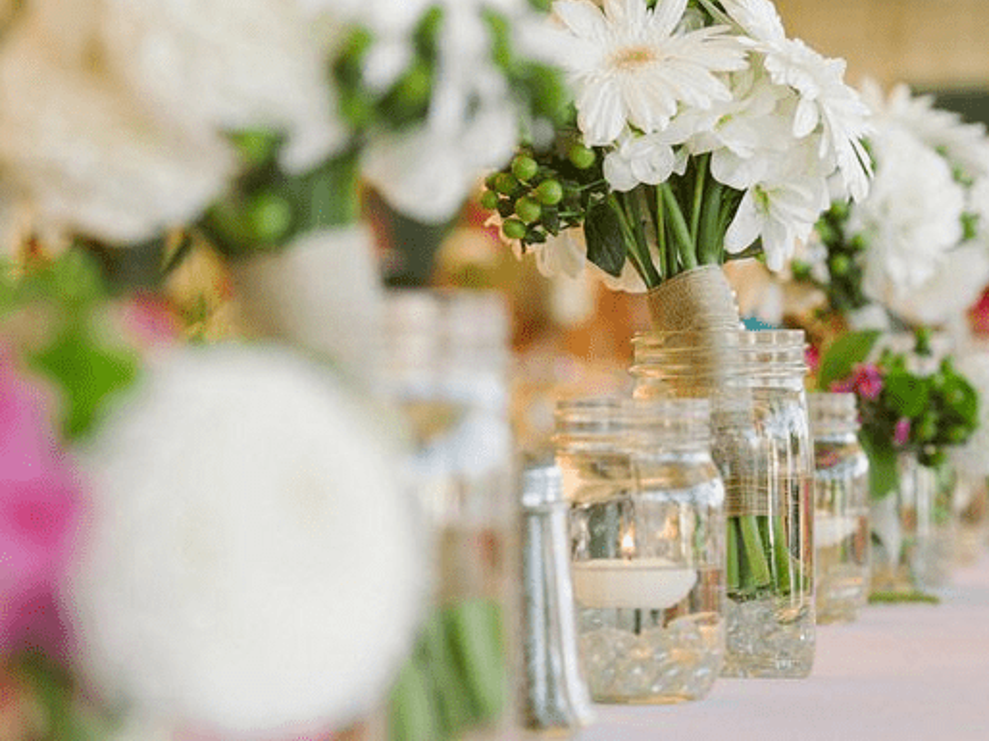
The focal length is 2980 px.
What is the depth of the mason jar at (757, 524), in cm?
143.3
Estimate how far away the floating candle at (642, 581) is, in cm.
127.6
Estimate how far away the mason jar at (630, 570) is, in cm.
128.2
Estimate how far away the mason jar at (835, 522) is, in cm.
163.0
